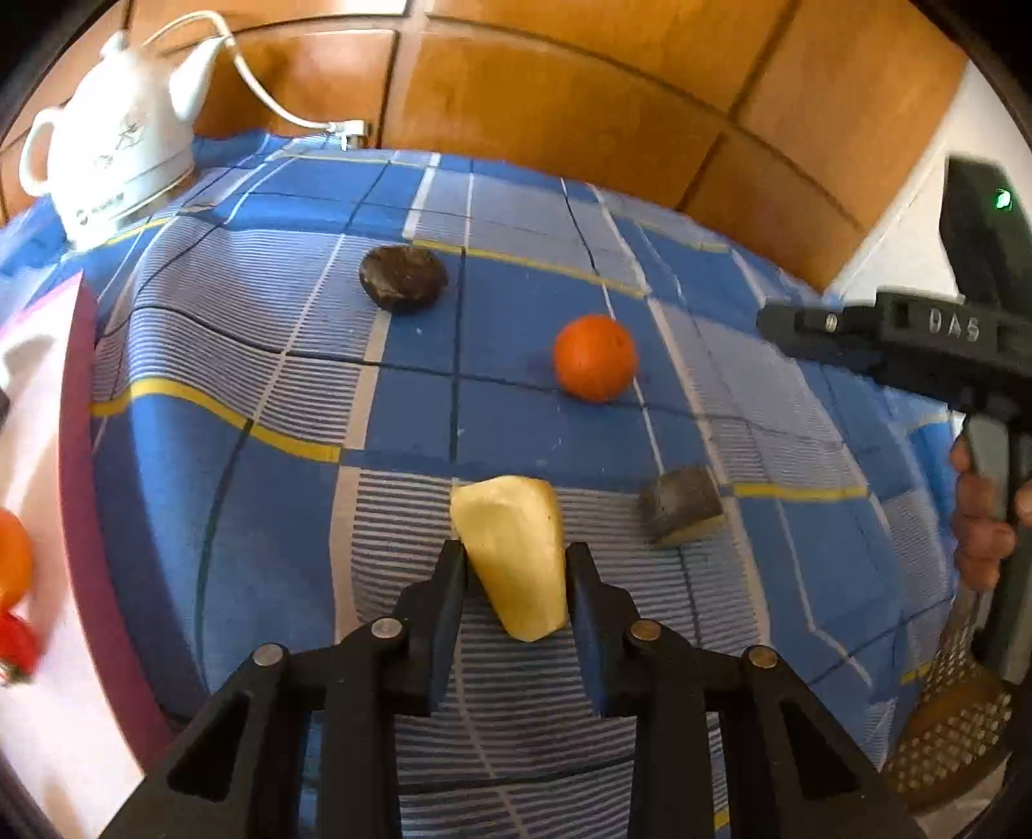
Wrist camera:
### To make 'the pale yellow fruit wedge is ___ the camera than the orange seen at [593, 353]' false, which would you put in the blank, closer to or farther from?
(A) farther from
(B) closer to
A

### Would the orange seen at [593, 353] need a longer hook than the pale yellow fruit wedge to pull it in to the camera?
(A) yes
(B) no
A

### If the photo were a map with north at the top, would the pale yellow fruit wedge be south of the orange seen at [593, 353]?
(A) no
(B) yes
B

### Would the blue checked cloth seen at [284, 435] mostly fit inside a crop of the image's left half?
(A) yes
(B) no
A

